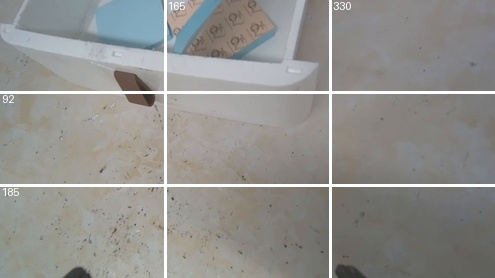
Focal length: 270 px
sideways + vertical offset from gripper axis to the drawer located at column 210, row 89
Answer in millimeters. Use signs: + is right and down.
[-5, -19]
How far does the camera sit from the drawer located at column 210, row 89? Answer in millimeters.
184
